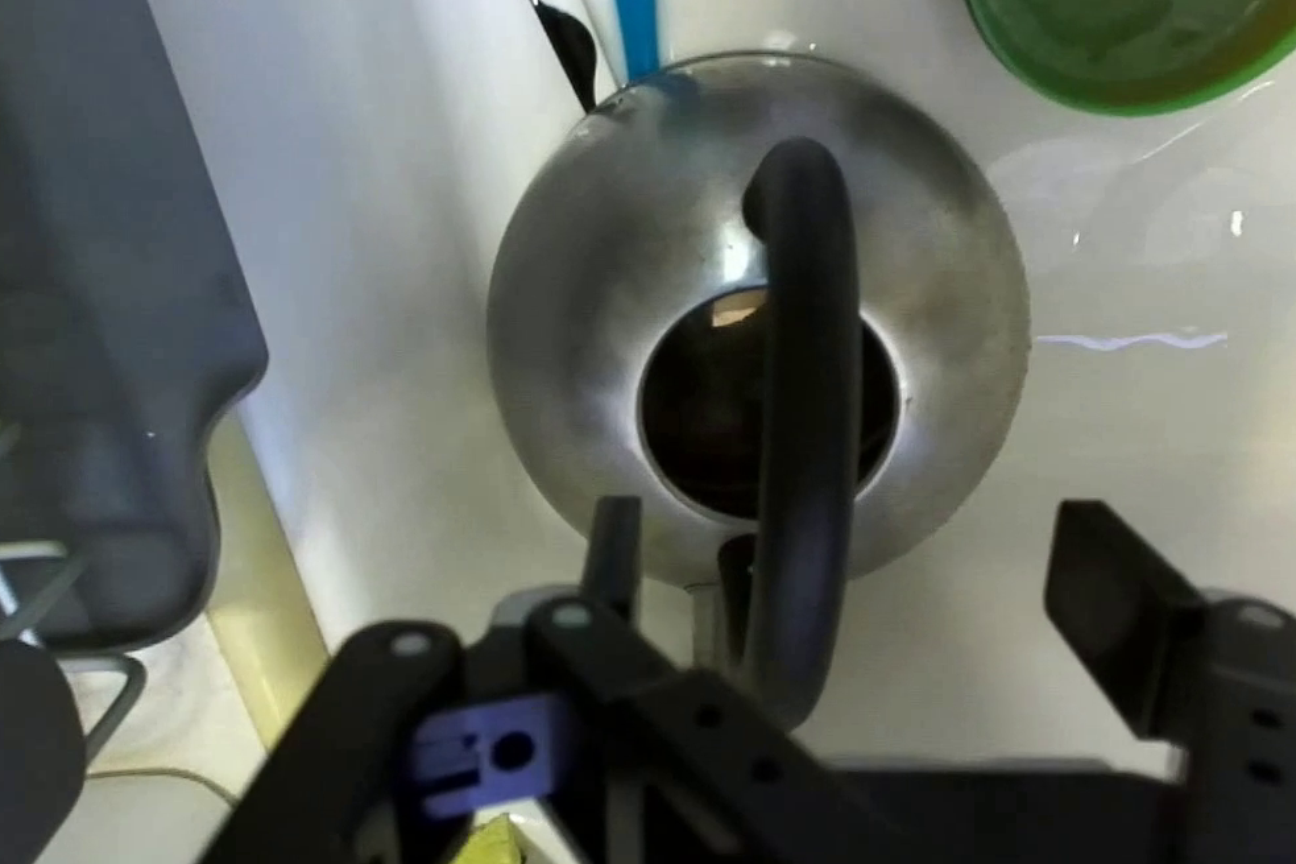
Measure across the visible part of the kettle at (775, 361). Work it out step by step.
Real span ≈ 17.2 cm
Edge pixels: (531, 182), (963, 499)
Apparent span = √((963 − 531)² + (499 − 182)²) = 536 px
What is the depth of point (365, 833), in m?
0.087
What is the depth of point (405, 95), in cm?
34.6
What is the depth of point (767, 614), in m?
0.186
